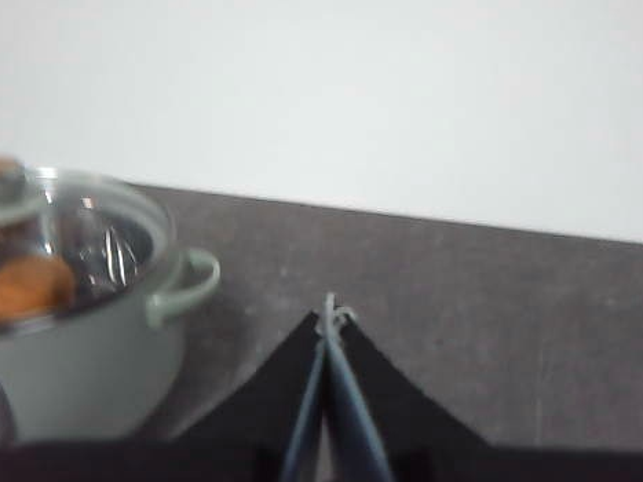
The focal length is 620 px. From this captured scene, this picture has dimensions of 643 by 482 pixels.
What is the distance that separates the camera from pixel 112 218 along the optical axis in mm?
512

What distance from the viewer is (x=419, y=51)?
2.415 feet

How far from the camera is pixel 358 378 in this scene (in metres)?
0.10

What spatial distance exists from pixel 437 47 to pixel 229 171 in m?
0.32

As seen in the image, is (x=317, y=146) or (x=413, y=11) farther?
(x=317, y=146)

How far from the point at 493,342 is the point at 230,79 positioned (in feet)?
1.50

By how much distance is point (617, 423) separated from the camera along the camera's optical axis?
20.00 inches

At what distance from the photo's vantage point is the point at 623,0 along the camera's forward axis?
26.46 inches

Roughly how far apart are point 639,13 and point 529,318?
1.197ft

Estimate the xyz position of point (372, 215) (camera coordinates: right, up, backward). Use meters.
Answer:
(0.069, 0.035, -0.839)

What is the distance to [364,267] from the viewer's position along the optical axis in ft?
2.32

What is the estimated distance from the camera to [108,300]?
38.4 centimetres

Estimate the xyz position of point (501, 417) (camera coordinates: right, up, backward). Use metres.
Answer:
(0.145, -0.141, -0.505)

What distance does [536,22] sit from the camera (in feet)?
2.29

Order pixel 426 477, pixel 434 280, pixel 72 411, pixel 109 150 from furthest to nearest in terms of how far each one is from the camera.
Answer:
pixel 109 150 → pixel 434 280 → pixel 72 411 → pixel 426 477

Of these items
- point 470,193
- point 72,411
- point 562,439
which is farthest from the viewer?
point 470,193

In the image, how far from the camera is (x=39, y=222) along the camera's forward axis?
19.84 inches

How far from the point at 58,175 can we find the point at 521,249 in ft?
1.76

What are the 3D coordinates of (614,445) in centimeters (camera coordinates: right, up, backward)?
(22.5, -15.7, -48.6)

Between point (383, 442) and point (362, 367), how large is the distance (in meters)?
0.02

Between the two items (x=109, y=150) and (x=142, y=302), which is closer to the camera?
(x=142, y=302)

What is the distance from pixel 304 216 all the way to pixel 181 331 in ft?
1.21

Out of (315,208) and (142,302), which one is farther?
(315,208)
